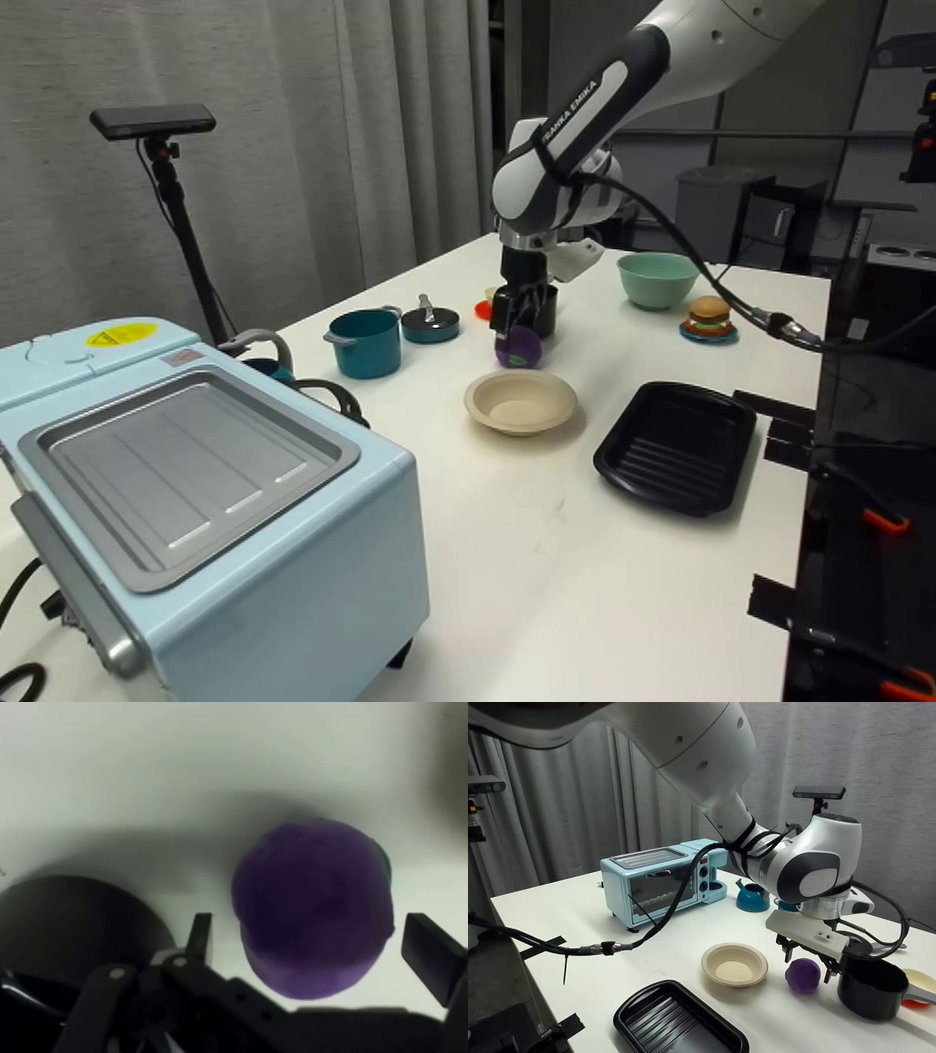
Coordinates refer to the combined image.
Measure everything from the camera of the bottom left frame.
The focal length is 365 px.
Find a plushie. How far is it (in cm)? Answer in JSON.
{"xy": [313, 911], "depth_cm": 13.3}
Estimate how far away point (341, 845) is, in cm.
14.0
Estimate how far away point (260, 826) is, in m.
0.181
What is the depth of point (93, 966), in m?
0.135
